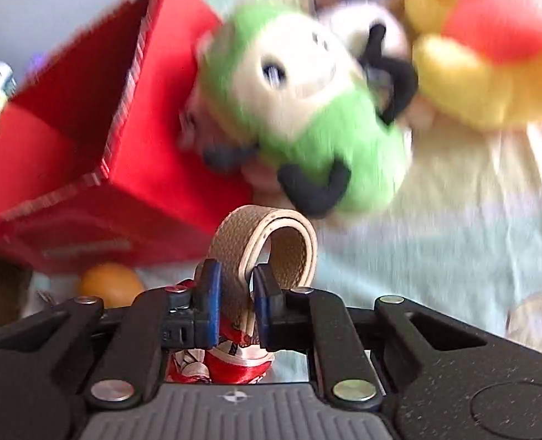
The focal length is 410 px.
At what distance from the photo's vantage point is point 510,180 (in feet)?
0.704

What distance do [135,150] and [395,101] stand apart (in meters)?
0.143

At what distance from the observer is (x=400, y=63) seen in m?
0.182

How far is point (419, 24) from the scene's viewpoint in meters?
0.241

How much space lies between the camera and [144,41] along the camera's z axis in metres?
0.243

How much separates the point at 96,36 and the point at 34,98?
5.77 inches

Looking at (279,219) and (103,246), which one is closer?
(279,219)

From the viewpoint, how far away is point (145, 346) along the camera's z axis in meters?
0.071

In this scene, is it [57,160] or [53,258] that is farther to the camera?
[57,160]

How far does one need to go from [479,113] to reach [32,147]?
0.480 metres

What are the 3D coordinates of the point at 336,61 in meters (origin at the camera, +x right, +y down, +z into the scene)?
(0.034, -0.078, 0.193)

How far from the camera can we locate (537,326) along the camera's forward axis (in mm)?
180

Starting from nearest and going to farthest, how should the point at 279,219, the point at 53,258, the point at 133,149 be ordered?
the point at 279,219 → the point at 133,149 → the point at 53,258

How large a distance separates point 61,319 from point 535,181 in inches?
9.42

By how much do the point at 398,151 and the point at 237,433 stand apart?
0.572 ft

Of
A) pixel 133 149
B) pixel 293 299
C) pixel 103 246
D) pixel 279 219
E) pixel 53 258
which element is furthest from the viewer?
pixel 53 258

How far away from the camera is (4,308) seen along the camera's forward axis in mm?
1234

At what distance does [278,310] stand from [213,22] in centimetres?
29.1

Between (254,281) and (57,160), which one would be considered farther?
(57,160)

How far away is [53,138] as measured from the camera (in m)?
0.476

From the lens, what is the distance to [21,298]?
1.303 m

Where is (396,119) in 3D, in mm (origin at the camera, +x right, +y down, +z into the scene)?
(64, -49, 196)

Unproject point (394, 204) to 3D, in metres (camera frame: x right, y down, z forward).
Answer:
(0.078, -0.009, 0.253)
